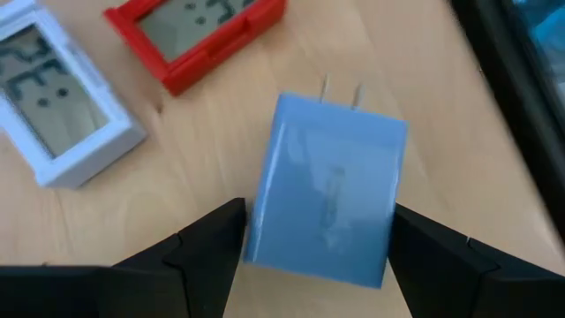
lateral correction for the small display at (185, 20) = Left 5 cm
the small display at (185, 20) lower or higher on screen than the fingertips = Higher
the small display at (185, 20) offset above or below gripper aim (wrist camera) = Up 7 cm
